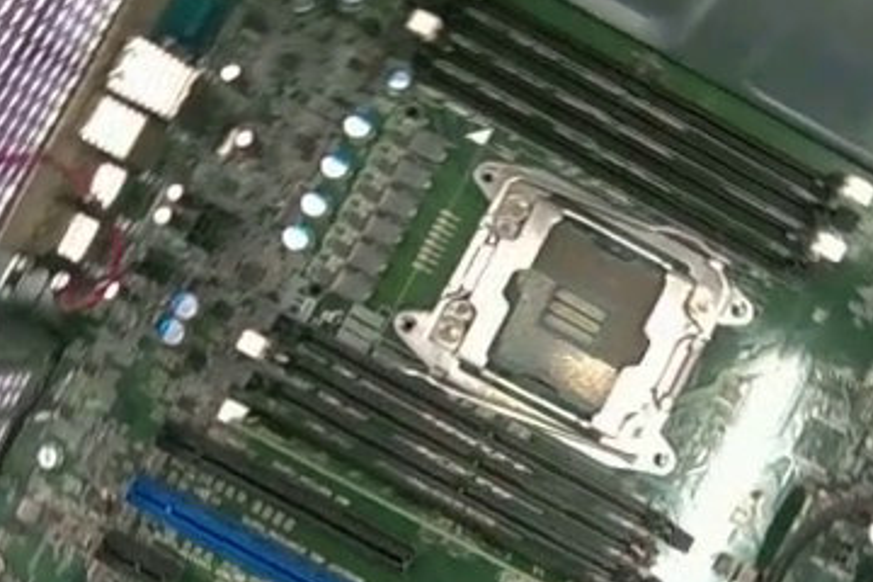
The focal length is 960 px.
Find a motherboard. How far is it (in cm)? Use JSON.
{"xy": [498, 326], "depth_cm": 30.9}
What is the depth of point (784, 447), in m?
0.32
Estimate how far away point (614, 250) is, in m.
0.32
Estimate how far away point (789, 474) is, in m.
0.32
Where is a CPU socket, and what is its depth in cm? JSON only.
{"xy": [573, 323], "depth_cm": 31.5}
